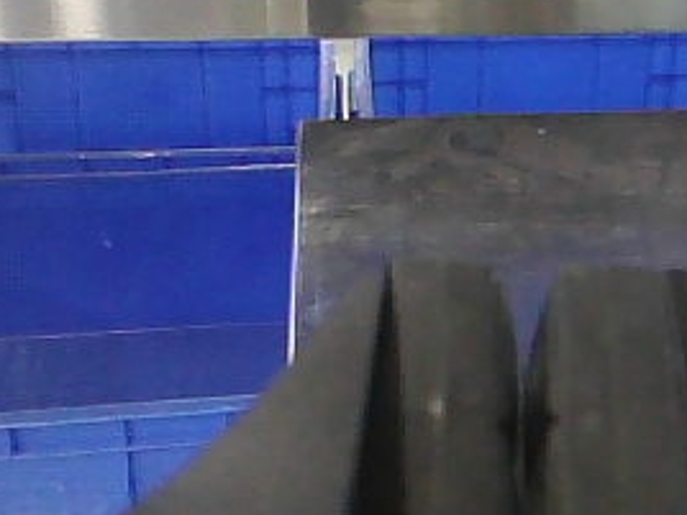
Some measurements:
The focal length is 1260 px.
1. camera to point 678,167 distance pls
approximately 0.598 meters
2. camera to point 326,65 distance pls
approximately 1.367 meters
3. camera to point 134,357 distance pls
approximately 1.159 meters
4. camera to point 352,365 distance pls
approximately 0.099 meters
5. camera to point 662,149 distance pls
approximately 0.614 meters
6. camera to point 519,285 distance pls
approximately 0.512 meters
